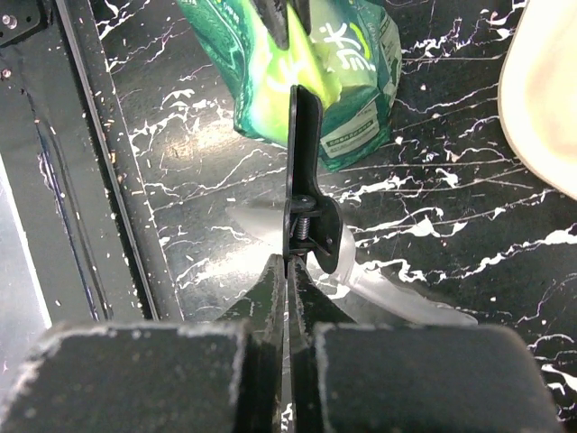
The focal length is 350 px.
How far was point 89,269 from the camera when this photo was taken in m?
0.388

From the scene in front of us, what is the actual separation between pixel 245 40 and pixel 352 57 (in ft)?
0.245

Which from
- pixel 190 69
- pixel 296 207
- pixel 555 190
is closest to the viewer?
pixel 296 207

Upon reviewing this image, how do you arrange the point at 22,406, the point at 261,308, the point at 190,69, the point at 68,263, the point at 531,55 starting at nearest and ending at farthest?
the point at 22,406, the point at 261,308, the point at 531,55, the point at 190,69, the point at 68,263

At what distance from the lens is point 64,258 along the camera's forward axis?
0.392 metres

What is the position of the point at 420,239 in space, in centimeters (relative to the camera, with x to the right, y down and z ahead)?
(11.4, 1.7, 31.2)

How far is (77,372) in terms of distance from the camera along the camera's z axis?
31 millimetres

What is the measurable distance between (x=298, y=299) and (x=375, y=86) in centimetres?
13.9

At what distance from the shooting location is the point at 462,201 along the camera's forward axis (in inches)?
11.90

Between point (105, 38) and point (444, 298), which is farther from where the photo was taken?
point (105, 38)

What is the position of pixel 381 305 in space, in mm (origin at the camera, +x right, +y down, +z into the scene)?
(82, 78, 322)

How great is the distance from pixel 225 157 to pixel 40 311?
28.7 cm

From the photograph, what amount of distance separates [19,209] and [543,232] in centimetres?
53.4

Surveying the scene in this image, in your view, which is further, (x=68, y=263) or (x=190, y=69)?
(x=68, y=263)

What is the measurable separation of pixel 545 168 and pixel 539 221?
3.86 inches

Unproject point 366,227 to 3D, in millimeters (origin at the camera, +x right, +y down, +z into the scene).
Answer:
(68, 7, 322)

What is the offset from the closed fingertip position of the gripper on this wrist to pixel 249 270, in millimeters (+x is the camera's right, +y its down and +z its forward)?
(-40, 30, 200)

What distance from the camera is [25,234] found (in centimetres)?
40.2

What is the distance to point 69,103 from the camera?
38.1cm

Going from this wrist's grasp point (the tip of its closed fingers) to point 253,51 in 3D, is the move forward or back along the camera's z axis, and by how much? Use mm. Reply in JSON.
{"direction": "forward", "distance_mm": 45}

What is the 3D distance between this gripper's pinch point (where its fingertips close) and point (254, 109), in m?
0.095

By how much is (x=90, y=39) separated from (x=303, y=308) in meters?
0.419

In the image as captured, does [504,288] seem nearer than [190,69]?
Yes

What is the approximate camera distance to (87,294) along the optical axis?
389mm

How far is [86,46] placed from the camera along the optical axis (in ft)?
1.235

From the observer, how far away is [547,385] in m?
0.296

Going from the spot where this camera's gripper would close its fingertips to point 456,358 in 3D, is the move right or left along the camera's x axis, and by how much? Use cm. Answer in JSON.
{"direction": "right", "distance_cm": 1.7}
